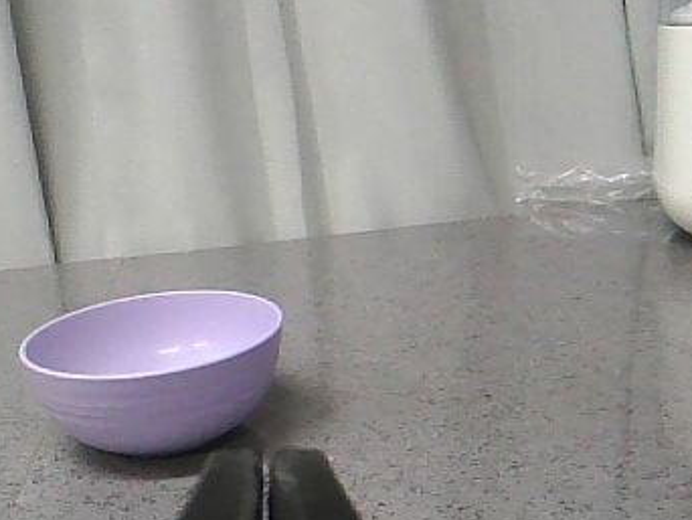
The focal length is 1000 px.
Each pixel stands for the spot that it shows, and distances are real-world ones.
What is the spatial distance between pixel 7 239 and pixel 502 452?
0.592 metres

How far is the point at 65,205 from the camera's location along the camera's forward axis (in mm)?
924

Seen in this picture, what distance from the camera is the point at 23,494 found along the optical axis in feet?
1.525

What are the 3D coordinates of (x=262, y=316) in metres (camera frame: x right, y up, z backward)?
(-0.045, -0.030, -0.533)

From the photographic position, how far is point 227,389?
0.463 metres

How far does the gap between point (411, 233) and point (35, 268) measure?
13.77 inches

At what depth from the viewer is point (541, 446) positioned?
47.7 cm

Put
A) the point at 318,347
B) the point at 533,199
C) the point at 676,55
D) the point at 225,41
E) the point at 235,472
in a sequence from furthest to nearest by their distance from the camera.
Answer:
1. the point at 533,199
2. the point at 225,41
3. the point at 676,55
4. the point at 318,347
5. the point at 235,472

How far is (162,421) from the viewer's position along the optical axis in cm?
45.4

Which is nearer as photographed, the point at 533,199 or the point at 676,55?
the point at 676,55

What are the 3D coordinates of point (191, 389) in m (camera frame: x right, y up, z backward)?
(-0.070, -0.059, -0.450)

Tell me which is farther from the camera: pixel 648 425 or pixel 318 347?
pixel 318 347

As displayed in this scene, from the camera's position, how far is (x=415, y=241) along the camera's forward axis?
0.887 m

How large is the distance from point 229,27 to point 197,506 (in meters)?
0.846

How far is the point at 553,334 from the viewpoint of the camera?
627 mm

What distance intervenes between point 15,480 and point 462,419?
225 mm

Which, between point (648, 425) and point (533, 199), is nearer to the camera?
point (648, 425)

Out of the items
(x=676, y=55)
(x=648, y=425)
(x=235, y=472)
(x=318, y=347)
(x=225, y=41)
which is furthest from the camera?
(x=225, y=41)

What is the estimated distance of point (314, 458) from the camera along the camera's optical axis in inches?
4.42

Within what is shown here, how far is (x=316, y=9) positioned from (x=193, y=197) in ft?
0.675

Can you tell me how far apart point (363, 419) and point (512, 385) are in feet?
0.290

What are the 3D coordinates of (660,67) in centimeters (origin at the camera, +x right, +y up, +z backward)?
(24.0, 14.8, -79.8)

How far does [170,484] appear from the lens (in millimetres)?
465
